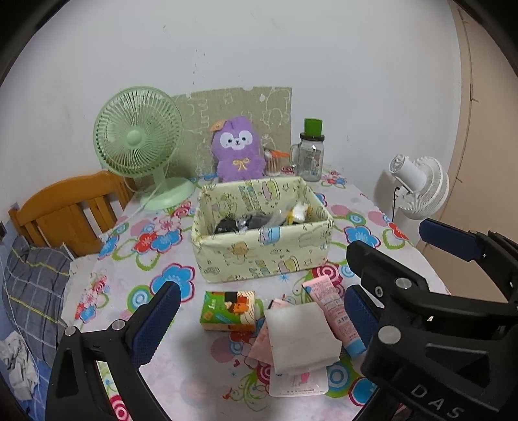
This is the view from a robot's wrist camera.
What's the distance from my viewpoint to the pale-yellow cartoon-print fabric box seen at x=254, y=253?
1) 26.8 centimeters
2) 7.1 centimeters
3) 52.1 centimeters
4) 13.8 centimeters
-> 1
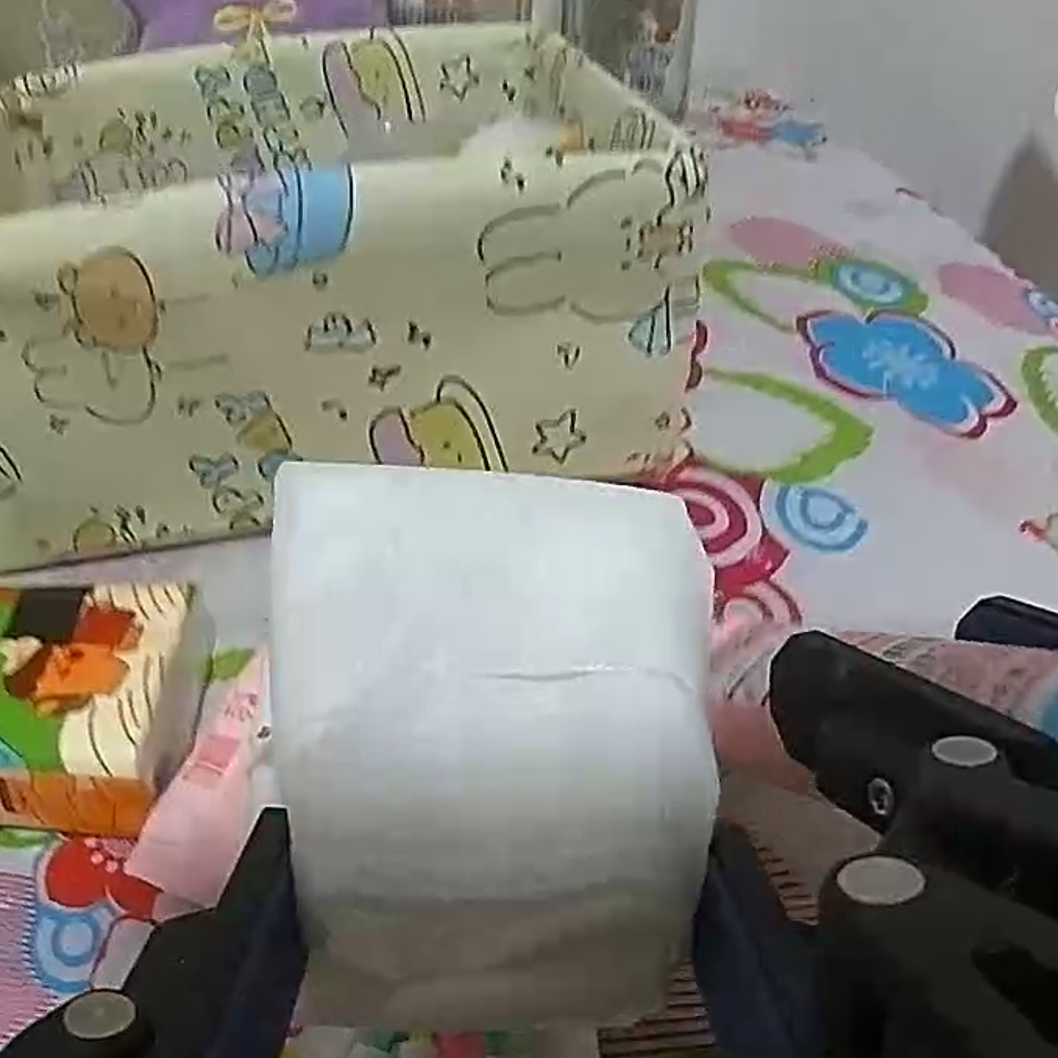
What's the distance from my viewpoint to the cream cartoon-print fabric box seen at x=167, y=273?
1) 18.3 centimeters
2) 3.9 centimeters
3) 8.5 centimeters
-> 1
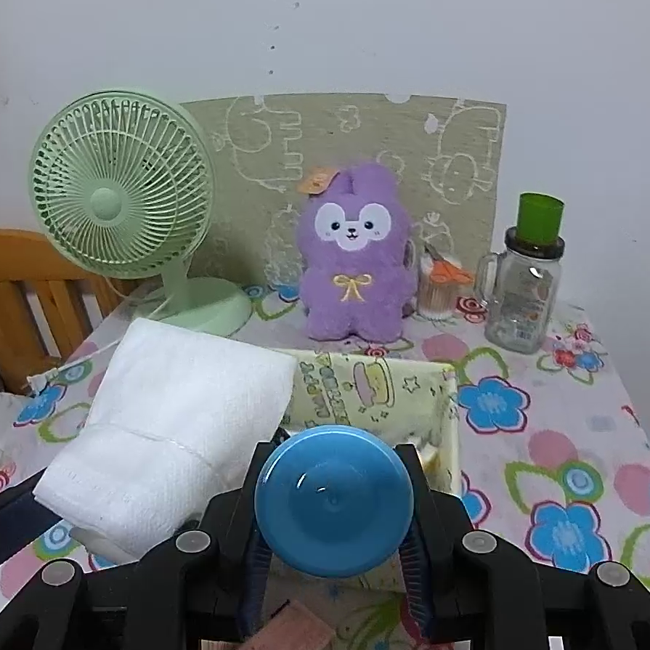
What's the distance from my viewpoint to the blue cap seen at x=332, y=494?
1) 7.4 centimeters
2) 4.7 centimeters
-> 1
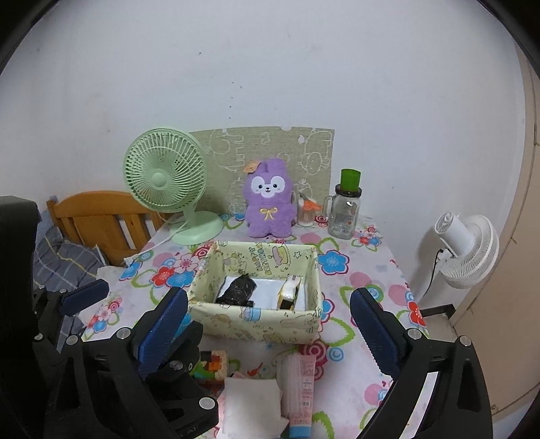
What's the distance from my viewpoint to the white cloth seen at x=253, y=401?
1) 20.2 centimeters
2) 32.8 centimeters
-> 1
